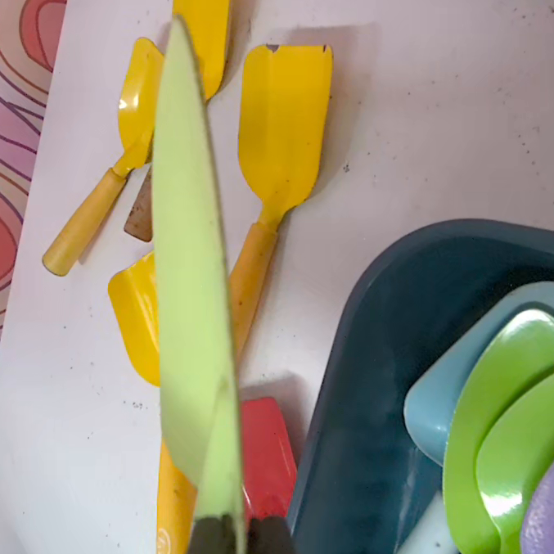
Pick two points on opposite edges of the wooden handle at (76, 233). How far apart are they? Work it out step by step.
True span ~ 10.0 cm
Opposite edges: (50, 270), (120, 176)
Apparent span = sqrt((120 - 50)**2 + (270 - 176)**2) = 117 px
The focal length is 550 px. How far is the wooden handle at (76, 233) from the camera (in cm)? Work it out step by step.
Depth = focal length * true span / apparent span = 550 * 10.0 / 117 = 47.0 cm
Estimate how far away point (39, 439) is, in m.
0.505
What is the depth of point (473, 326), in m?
0.232
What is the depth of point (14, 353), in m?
0.573
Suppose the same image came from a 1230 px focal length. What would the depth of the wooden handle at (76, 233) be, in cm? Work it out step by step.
Depth = focal length * true span / apparent span = 1230 * 10.0 / 117 = 105.1 cm
